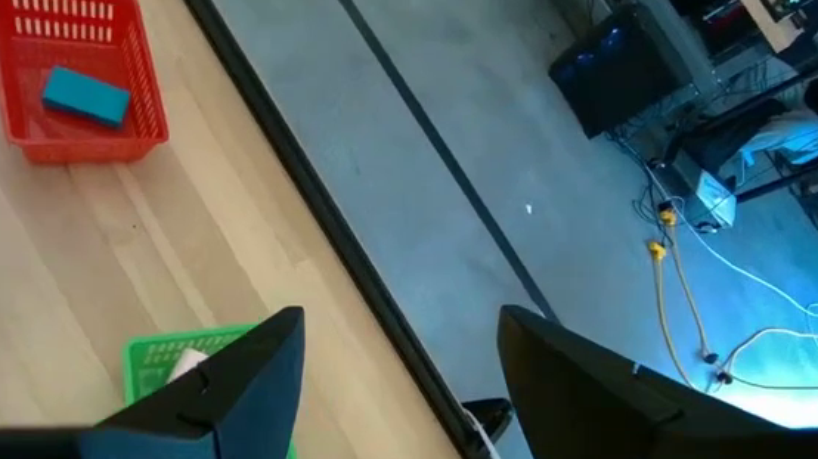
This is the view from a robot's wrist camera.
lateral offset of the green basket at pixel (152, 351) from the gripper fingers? left by 16.6 centimetres
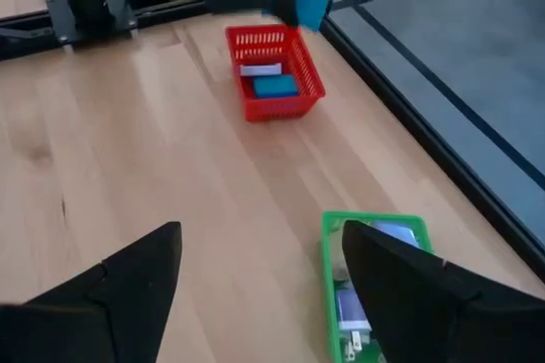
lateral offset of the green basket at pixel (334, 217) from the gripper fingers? right by 9.5 centimetres
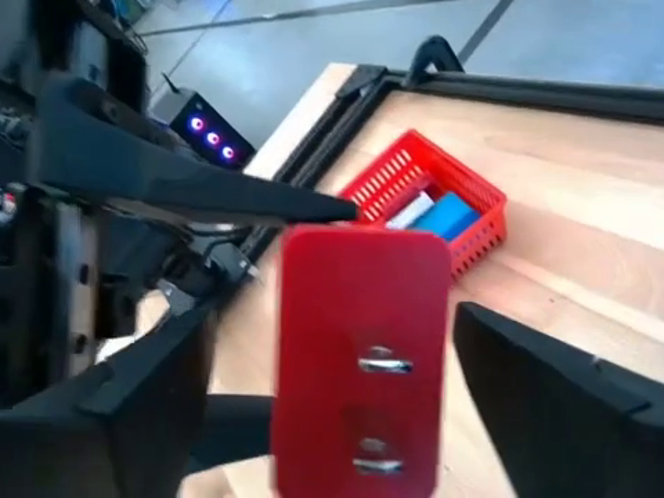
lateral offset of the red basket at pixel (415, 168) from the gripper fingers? right by 11.2 centimetres
